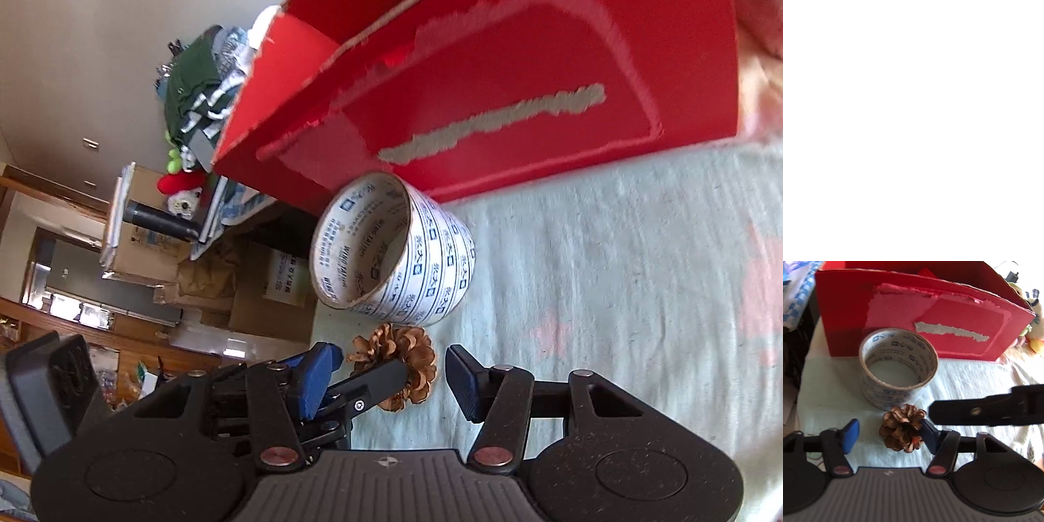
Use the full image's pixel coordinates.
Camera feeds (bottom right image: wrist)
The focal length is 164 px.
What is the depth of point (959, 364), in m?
0.243
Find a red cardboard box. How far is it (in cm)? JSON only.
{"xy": [929, 309], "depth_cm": 16.1}
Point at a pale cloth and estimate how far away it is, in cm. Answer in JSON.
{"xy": [962, 377], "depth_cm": 23.4}
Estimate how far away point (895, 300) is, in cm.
14.9
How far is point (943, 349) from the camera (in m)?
0.227
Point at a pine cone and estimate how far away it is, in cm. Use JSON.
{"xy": [903, 431], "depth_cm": 14.5}
